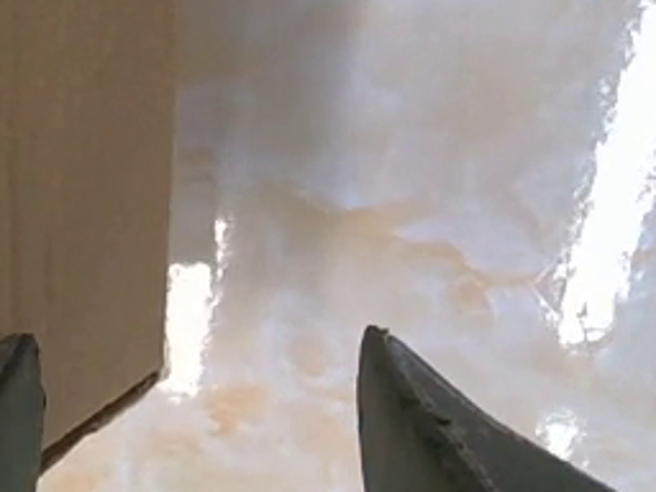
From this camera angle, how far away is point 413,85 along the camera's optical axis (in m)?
0.20

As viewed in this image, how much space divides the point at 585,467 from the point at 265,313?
79 millimetres

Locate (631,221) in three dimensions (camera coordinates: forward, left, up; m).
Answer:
(0.212, -0.062, 0.005)

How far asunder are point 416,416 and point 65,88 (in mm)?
69

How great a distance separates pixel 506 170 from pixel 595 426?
0.06m

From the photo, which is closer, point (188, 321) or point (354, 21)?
point (354, 21)

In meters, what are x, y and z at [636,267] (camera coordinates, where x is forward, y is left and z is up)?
(0.215, -0.063, -0.004)

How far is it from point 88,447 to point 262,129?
3.46 inches

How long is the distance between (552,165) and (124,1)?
9.8 centimetres

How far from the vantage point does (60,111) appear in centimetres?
14.1

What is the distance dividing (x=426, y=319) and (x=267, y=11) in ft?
0.24

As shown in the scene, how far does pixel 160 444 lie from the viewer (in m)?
0.23

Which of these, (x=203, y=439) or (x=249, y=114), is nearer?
(x=249, y=114)

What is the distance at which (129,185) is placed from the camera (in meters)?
0.16

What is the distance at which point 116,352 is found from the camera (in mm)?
169

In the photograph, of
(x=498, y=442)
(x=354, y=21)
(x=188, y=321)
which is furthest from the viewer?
(x=188, y=321)

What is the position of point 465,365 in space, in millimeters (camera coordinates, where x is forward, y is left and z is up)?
(224, -29, -26)

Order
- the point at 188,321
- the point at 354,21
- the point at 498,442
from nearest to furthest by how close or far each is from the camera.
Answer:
the point at 498,442 < the point at 354,21 < the point at 188,321

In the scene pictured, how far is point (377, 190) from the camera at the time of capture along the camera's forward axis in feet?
0.69

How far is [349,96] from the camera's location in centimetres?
20.5

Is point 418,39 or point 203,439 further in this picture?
point 203,439

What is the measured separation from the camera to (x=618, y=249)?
21.4 cm

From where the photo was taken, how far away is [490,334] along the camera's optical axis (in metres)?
0.22
